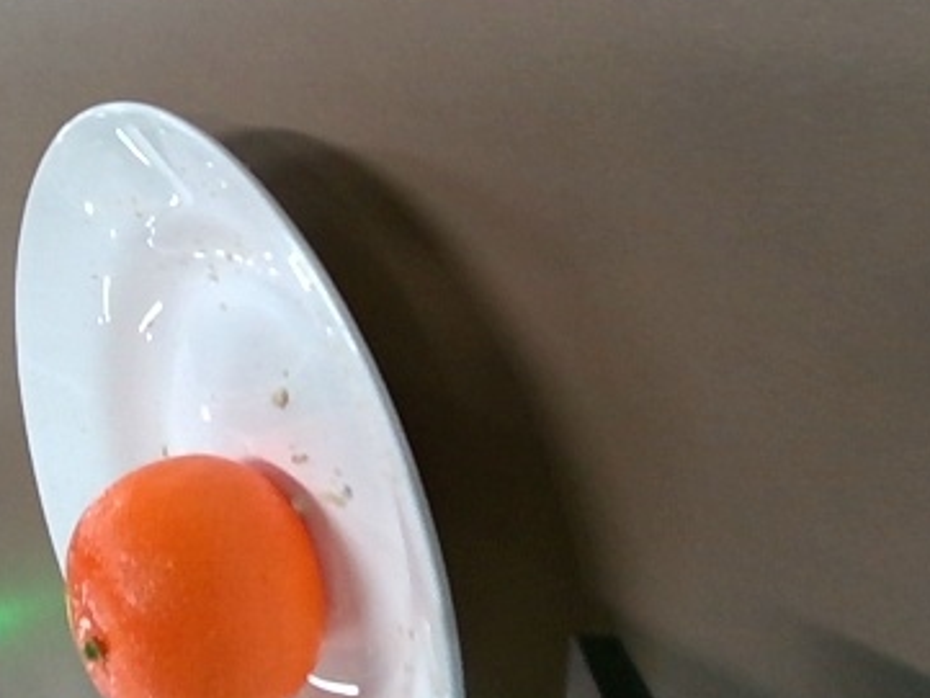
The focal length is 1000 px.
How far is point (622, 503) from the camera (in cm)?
18.7
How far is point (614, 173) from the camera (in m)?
0.17
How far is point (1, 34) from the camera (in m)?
0.40
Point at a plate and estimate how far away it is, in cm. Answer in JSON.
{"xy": [184, 328], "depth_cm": 30.0}
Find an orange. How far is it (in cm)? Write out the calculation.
Location: (197, 585)
Endpoints: (75, 642), (313, 551)
Size in pixels = sqrt((313 - 75)^2 + (642 - 551)^2) = 255 px
Physical size: about 6.6 cm
Distance = focal length * physical size / size in pixels = 1000 * 6.6 / 255 = 25.9 cm
